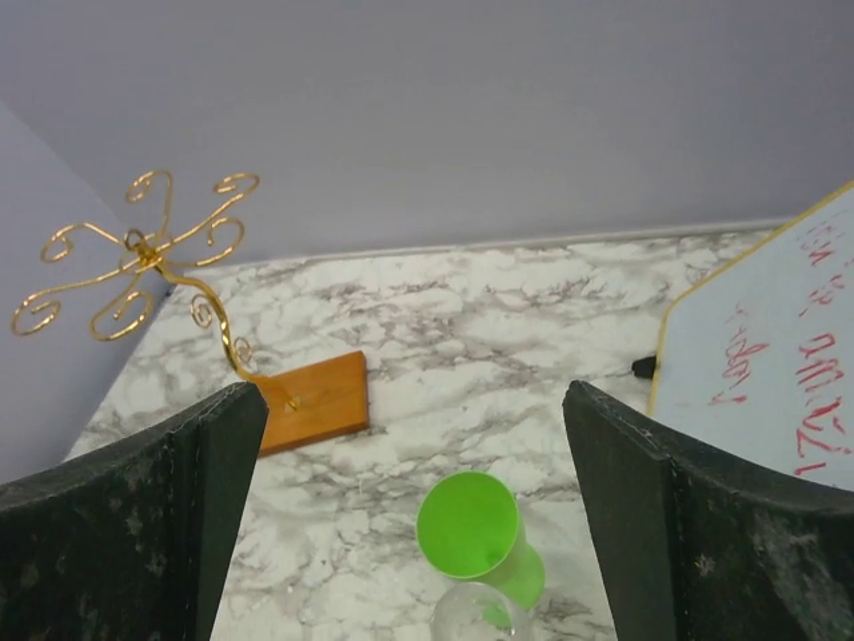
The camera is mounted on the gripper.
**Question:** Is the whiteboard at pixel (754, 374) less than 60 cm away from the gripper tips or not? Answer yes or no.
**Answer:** yes

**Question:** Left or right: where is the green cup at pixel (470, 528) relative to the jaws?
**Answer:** right

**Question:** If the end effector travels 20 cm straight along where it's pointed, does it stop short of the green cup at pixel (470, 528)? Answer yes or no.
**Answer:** no

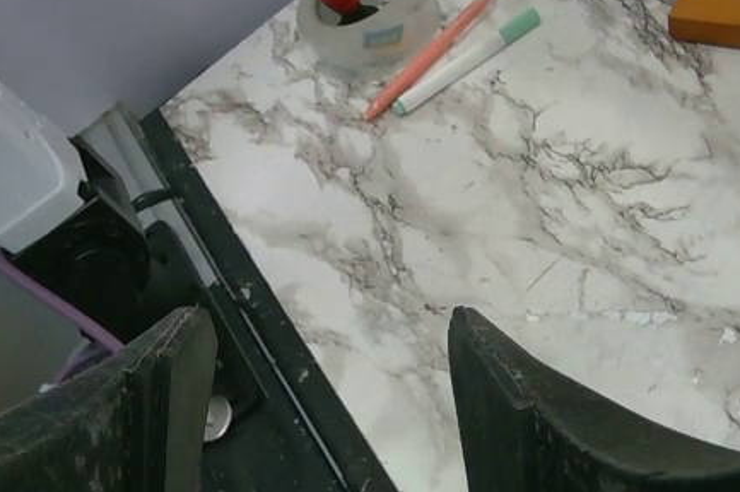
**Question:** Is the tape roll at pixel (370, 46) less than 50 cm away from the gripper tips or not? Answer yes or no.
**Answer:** yes

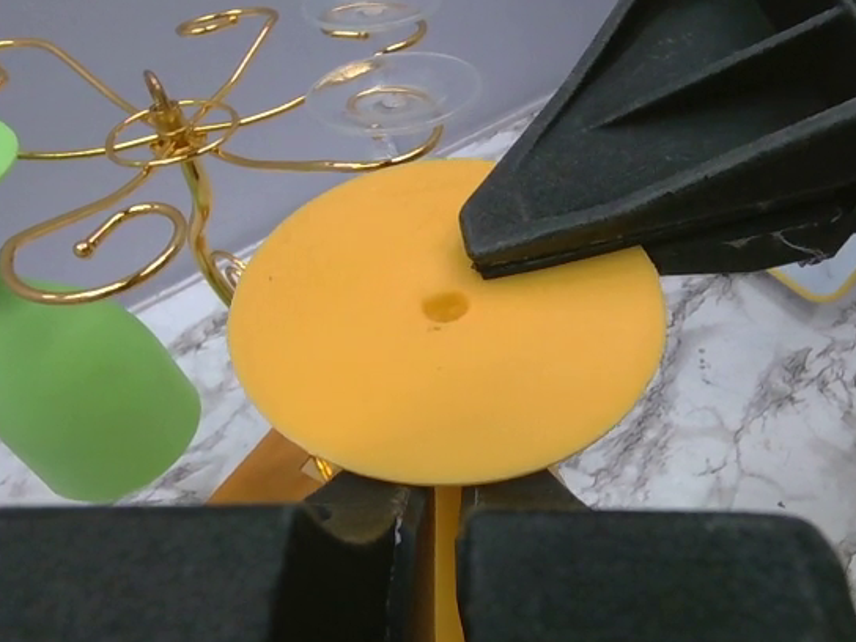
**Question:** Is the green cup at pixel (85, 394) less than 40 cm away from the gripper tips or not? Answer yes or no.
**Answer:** yes

